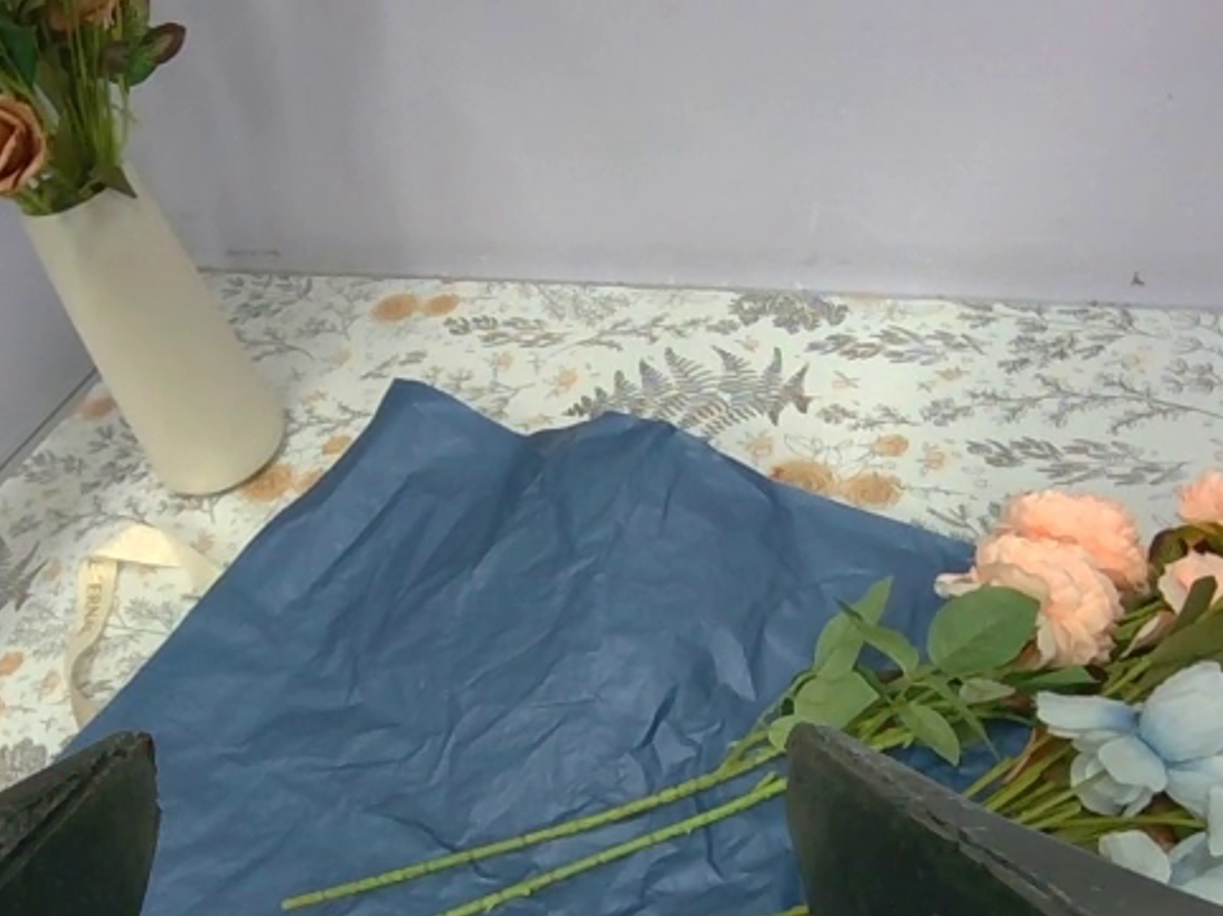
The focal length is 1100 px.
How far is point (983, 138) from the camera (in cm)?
63.2
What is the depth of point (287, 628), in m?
0.649
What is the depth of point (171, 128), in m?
0.919
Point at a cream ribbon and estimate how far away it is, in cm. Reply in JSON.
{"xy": [145, 549], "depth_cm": 74.2}
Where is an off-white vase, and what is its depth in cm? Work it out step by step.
Position in the image: (191, 397)
Edge pixels: (83, 203), (242, 481)
Apparent size = √((242 − 83)² + (481 − 203)²) = 320 px
Actual size ≈ 20.8 cm
Depth = focal length × actual size / apparent size = 1100 × 20.8 / 320 = 71.5 cm
